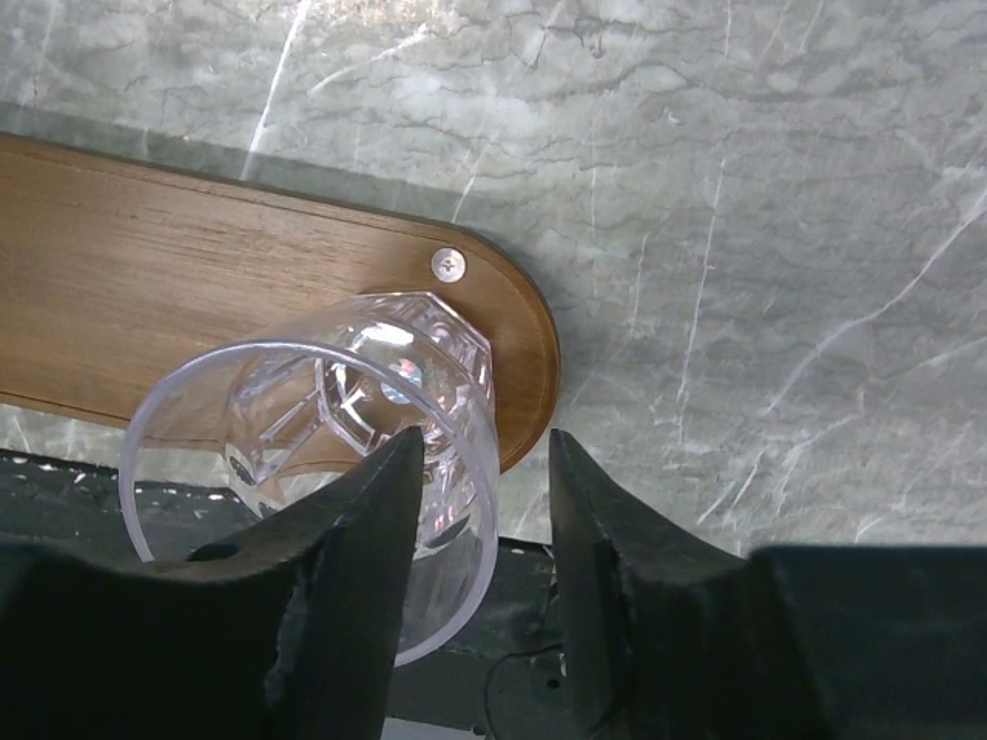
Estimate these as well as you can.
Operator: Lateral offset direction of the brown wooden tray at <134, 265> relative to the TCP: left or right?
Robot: Left.
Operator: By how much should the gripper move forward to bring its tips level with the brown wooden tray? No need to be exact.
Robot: 8 centimeters.
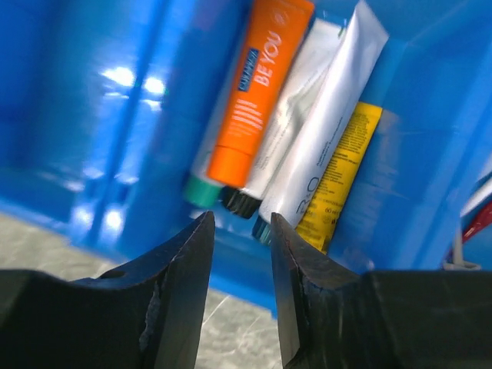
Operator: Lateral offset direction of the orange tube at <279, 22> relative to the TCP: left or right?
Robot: Right.
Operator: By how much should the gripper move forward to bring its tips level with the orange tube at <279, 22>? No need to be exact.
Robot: 14 centimeters.
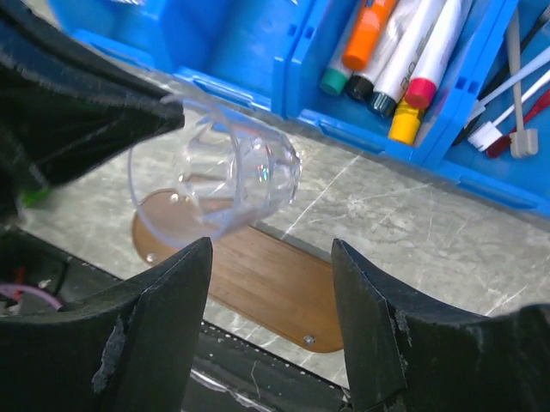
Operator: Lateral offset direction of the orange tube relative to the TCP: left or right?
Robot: Right.
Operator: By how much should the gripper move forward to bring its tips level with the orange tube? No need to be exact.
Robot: 30 centimeters.
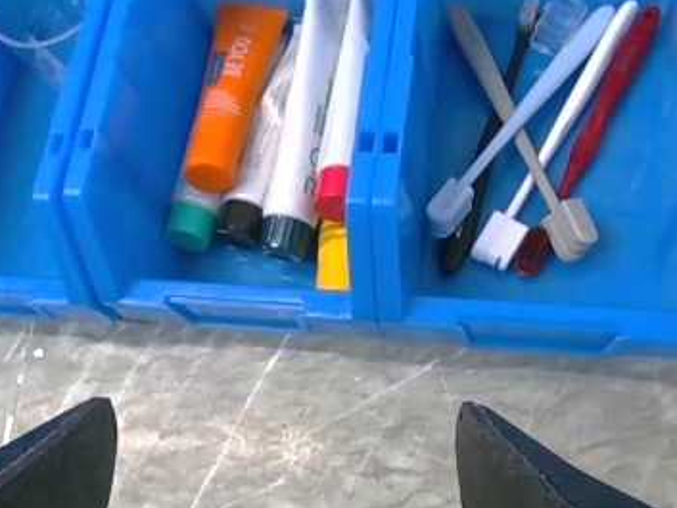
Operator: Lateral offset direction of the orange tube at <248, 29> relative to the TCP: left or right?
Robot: Left.
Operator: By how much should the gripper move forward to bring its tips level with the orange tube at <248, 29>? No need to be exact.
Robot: 37 centimeters.
